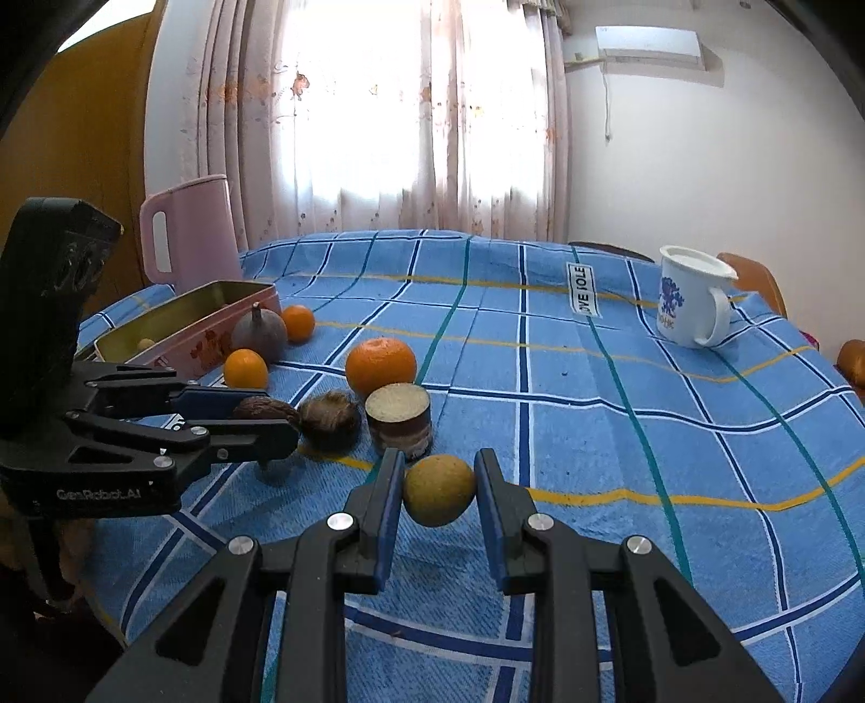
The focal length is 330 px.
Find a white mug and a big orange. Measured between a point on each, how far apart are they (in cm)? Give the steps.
White mug: at (690, 298), depth ≈ 26.7 cm
Big orange: at (381, 365), depth ≈ 20.5 cm
Difference in the image plane ≈ 30.9 cm
Depth difference = 26.7 - 20.5 = 6.2 cm
Total distance = sqrt(difference in the image plane^2 + depth difference^2) = sqrt(30.9^2 + 6.2^2) = 31.5 cm
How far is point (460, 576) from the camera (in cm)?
11.4
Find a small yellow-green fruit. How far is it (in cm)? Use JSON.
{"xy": [438, 490], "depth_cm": 10.4}
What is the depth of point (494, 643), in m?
0.088
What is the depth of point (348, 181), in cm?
117.4
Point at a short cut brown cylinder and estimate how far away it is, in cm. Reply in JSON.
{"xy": [400, 419], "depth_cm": 16.0}
